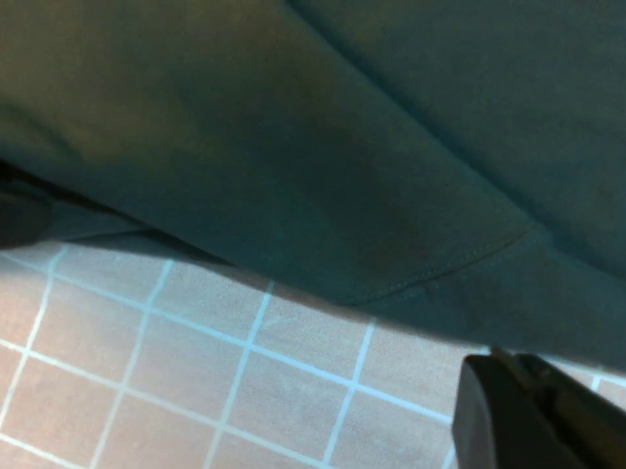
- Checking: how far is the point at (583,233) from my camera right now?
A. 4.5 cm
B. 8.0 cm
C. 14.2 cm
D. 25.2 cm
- D.
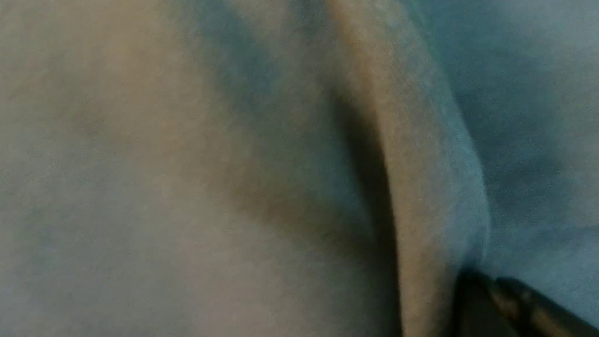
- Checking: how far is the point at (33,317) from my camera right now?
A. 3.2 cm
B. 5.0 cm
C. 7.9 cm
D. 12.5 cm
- D.
